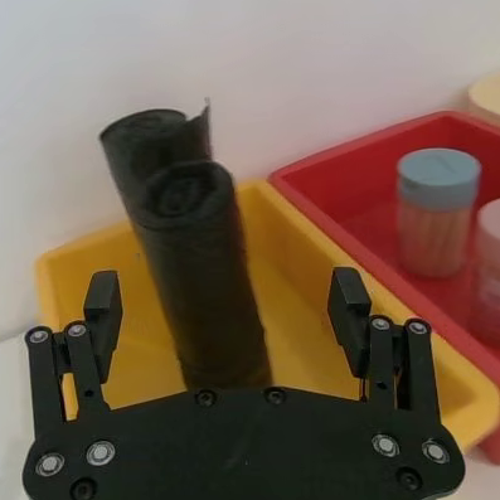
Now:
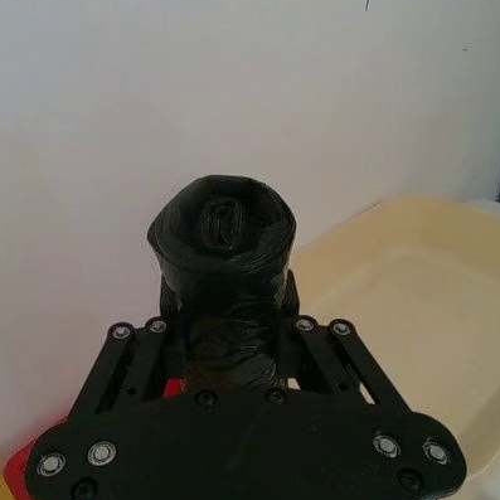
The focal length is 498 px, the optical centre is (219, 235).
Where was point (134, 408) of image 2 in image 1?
on the gripper
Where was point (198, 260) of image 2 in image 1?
moved
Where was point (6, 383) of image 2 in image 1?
[233, 117]
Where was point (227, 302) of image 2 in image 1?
moved
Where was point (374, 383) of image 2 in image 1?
on the gripper
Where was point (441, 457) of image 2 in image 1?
on the gripper
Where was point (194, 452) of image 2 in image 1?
on the gripper
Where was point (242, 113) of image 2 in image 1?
out of view
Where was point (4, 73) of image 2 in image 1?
out of view
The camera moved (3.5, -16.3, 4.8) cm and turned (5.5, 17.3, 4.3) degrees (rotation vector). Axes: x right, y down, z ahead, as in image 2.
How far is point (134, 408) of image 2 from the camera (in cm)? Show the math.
Same point in image 1: it moves with the camera, so can't triangulate
Depth by eye ~ 11.1 cm
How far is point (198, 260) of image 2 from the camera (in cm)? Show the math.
Same point in image 1: it moved, so can't triangulate
Depth by eye ~ 14.3 cm
